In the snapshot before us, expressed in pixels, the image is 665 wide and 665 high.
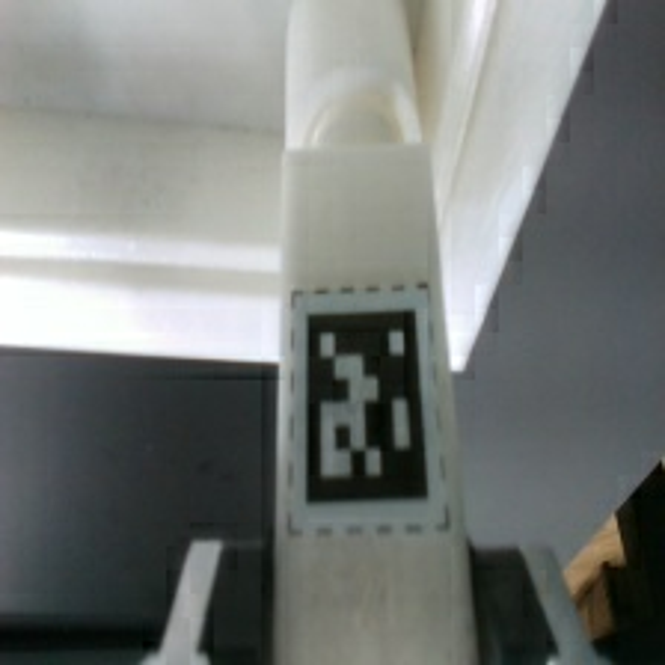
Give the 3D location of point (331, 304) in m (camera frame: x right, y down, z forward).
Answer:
(-0.001, -0.002, 0.079)

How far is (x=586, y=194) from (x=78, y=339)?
171 millimetres

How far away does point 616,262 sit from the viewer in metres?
0.184

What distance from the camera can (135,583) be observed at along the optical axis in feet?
1.116

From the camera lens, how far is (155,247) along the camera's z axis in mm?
130

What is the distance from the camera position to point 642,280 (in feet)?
0.626

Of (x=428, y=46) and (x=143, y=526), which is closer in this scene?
(x=428, y=46)

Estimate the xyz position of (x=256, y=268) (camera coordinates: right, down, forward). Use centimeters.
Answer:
(-2.3, -1.0, 13.6)

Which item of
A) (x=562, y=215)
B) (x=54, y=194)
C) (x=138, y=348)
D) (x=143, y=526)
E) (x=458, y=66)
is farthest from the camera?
(x=143, y=526)

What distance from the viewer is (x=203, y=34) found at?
5.01 inches

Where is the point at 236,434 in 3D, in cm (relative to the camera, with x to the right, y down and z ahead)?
(-5.2, 3.1, 24.0)

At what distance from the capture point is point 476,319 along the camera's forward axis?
0.487 feet

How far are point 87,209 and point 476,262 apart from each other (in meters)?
0.109

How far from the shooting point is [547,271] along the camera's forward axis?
18.5 cm

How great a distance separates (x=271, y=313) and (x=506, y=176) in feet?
0.230

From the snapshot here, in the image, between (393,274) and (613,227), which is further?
(613,227)

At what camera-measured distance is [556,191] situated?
164mm

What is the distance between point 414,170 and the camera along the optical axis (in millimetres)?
83

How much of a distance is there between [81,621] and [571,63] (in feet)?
1.354

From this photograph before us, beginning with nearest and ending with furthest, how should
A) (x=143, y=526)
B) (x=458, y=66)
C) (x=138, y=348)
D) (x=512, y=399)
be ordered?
(x=458, y=66) < (x=138, y=348) < (x=512, y=399) < (x=143, y=526)

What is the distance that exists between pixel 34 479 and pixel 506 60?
10.41 inches

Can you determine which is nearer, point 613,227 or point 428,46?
point 428,46

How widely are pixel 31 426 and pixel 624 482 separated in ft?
1.083
